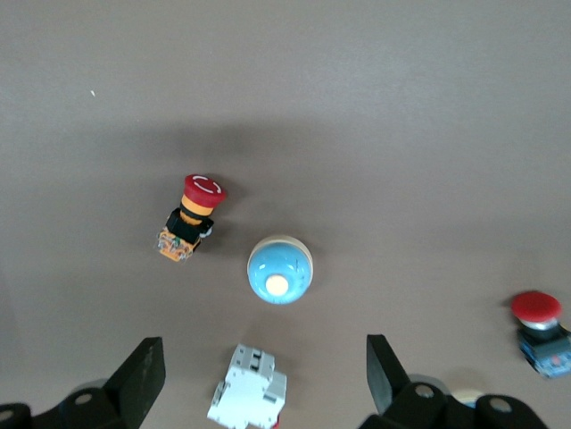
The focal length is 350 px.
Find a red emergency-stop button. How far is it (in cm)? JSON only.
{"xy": [190, 228], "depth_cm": 30.9}
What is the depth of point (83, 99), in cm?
30.9
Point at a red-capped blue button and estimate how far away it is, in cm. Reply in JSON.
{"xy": [539, 332], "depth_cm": 31.7}
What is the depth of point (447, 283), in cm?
33.8
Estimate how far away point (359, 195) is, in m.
0.318
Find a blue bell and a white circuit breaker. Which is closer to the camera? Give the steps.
Blue bell: pixel (280, 270), depth ≈ 30.5 cm
White circuit breaker: pixel (251, 389), depth ≈ 34.8 cm
Compare the depths: 30.5 < 34.8
Closer: blue bell
